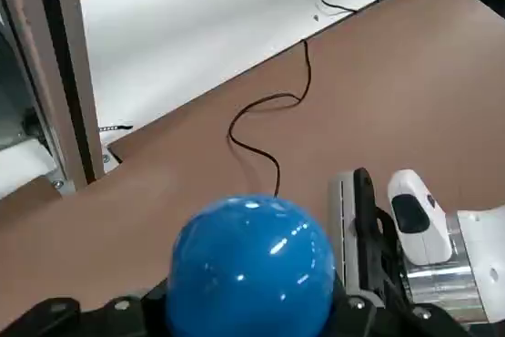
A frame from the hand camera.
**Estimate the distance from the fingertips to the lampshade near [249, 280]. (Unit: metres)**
The fingertips are 0.058 m from the lampshade near [249, 280].

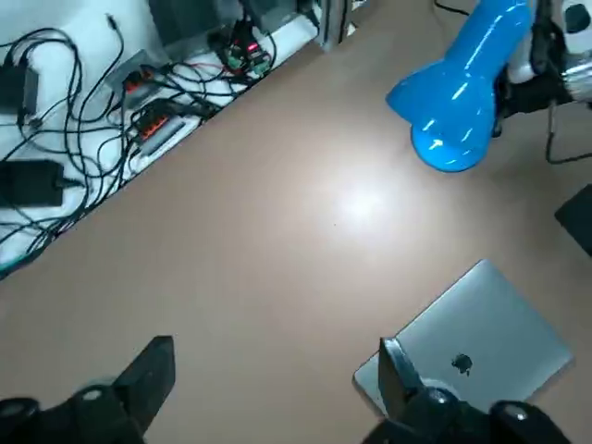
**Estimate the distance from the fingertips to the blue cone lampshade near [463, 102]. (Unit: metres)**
The fingertips are 0.287 m from the blue cone lampshade near [463, 102].

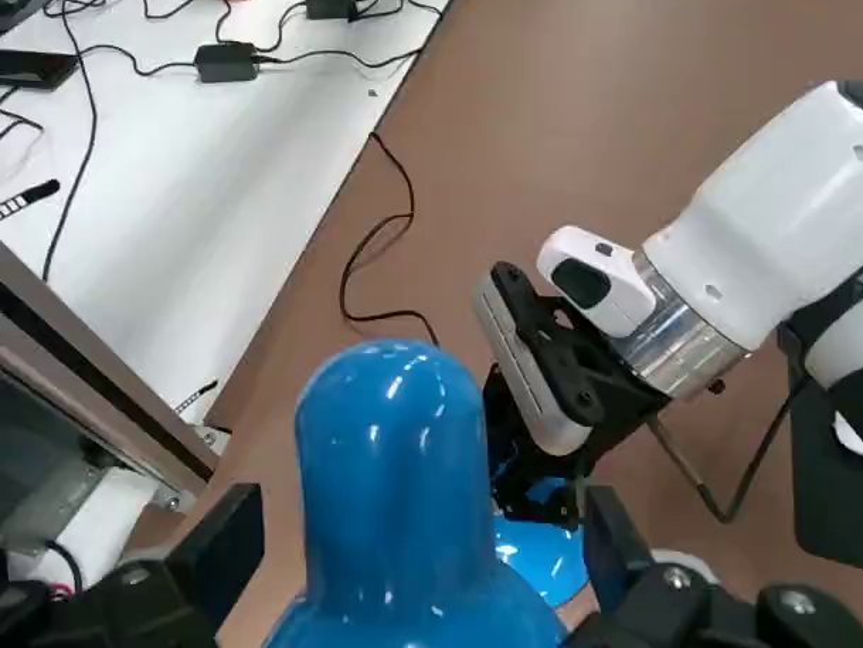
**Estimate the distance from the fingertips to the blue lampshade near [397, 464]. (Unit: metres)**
The fingertips are 0.026 m from the blue lampshade near [397, 464].

